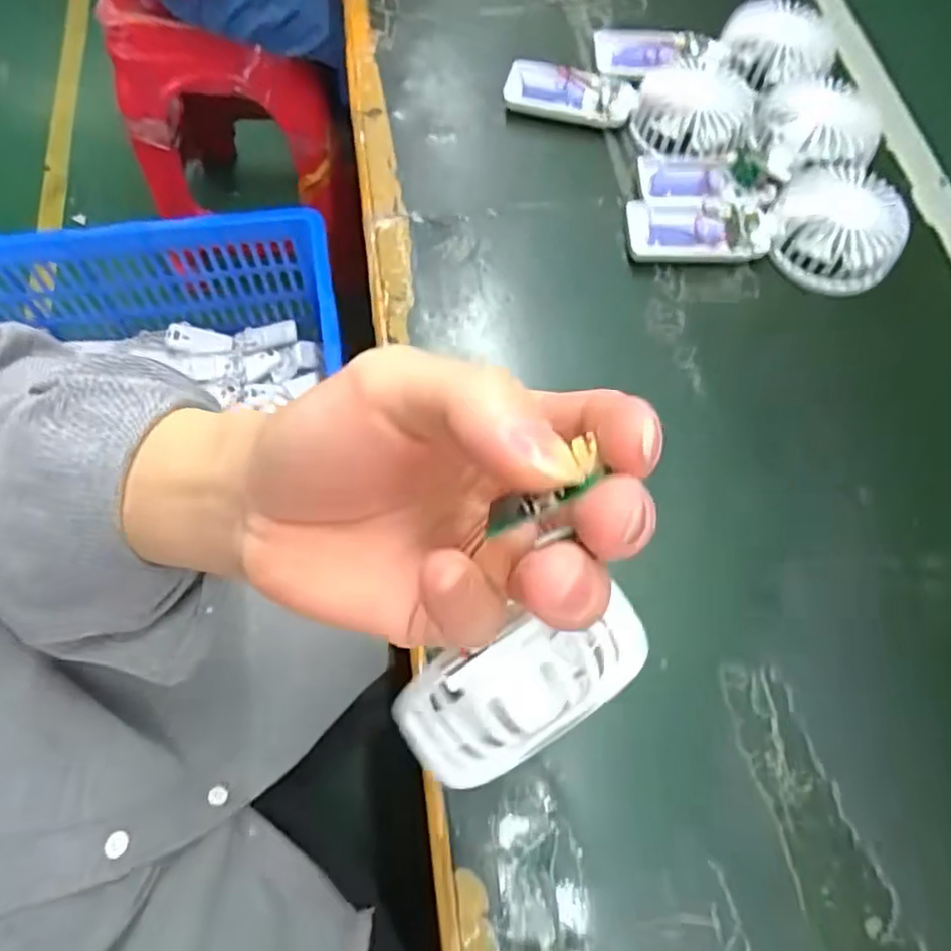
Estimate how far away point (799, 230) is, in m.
0.438
